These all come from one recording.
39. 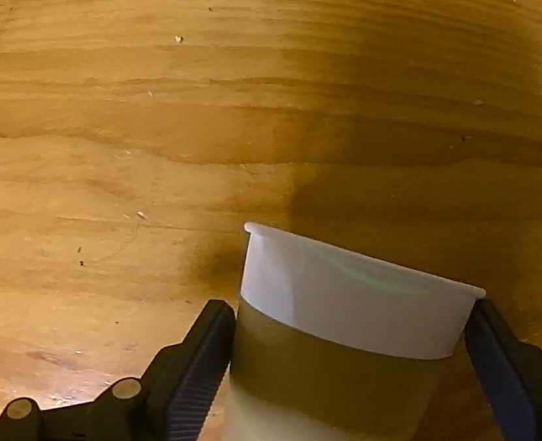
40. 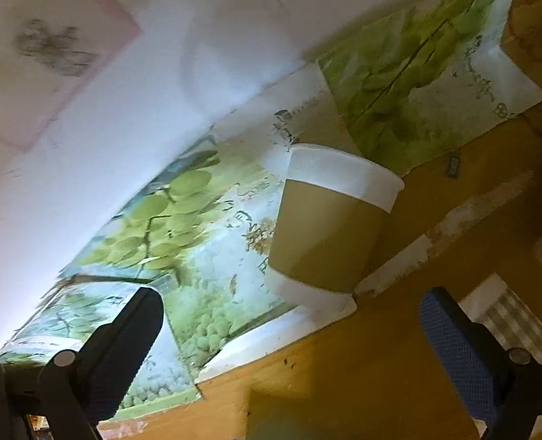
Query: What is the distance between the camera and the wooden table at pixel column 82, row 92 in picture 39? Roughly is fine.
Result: The camera is separated from the wooden table at pixel column 82, row 92 in picture 39 by 154 millimeters.
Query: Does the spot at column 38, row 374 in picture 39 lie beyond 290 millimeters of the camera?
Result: no
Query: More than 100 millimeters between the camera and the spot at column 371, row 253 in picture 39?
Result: yes
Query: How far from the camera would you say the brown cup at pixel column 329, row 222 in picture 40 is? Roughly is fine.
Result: From the lens, the brown cup at pixel column 329, row 222 in picture 40 is about 158 millimeters away.
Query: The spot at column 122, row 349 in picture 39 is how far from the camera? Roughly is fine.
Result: The distance between the lens and the spot at column 122, row 349 in picture 39 is 142 millimeters.
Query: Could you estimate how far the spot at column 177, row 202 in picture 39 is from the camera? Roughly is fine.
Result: The depth at the spot at column 177, row 202 in picture 39 is 150 millimeters.
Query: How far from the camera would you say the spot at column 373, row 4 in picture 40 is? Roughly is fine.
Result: The depth of the spot at column 373, row 4 in picture 40 is 112 millimeters.
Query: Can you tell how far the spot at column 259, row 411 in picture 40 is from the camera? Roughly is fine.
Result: The range from the camera to the spot at column 259, row 411 in picture 40 is 210 millimeters.
